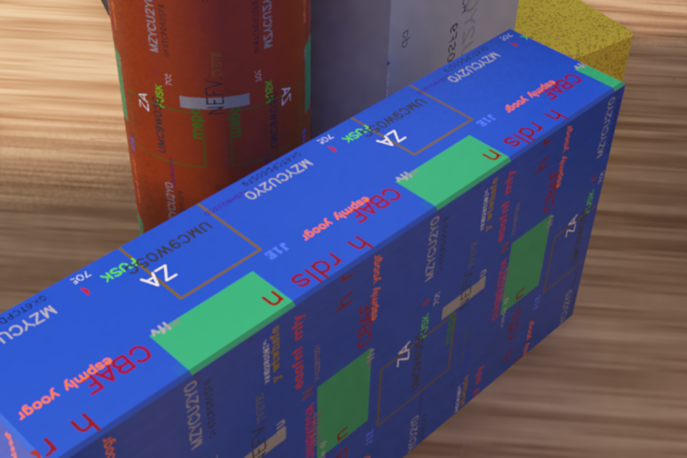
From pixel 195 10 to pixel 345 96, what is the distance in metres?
0.067

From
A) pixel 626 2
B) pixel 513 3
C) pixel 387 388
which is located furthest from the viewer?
pixel 626 2

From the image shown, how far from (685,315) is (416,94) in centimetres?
12.3

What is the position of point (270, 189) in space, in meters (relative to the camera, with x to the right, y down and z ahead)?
(-0.016, -0.009, 0.232)

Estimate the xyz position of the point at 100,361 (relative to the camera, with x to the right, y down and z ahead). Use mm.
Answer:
(-44, 24, 193)

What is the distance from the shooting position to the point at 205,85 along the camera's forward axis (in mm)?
266

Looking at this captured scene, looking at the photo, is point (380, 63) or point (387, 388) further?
point (380, 63)

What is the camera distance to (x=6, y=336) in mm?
197

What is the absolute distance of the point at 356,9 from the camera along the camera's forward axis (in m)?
0.287

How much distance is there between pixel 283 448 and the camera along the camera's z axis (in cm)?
23.1

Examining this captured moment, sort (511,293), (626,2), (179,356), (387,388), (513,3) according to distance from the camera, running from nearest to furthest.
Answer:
(179,356)
(387,388)
(511,293)
(513,3)
(626,2)

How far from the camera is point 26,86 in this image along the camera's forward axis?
413 millimetres

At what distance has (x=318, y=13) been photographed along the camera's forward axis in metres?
0.297

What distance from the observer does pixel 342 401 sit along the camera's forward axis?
240 mm

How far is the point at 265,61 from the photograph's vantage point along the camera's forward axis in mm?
268

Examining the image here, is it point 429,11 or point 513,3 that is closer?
point 429,11

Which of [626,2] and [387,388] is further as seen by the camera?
[626,2]

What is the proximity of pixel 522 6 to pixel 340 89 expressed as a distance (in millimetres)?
126

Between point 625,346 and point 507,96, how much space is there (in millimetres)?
96

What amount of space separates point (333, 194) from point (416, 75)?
0.088 meters

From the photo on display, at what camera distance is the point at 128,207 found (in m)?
0.359

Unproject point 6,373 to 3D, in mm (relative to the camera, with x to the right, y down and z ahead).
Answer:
(-61, 26, 190)

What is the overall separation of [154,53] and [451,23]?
94 millimetres
